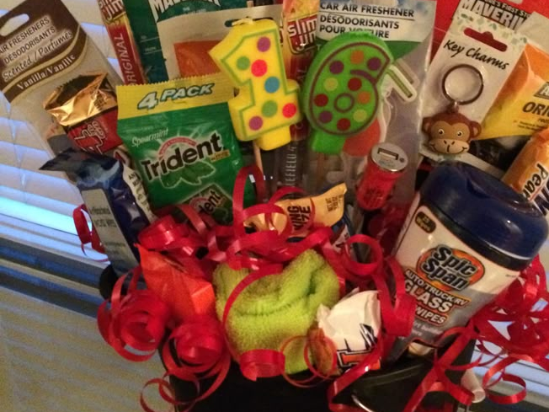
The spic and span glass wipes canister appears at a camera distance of 80.7 cm.
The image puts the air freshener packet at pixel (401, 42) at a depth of 91.2 cm.
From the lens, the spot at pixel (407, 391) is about 87.4 cm away.
